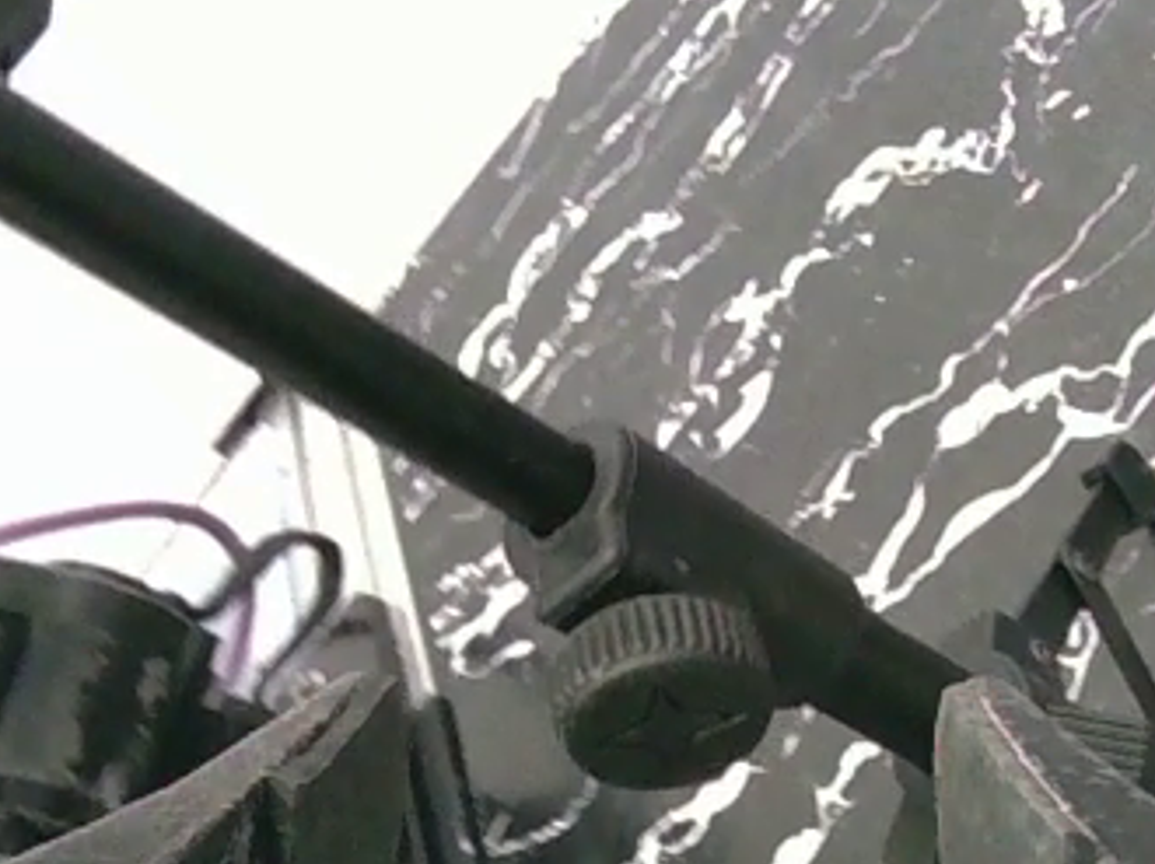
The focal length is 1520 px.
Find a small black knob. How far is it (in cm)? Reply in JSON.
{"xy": [659, 669], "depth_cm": 14.0}
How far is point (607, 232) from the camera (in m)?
0.541
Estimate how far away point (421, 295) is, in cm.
64.2
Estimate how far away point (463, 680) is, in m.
0.479
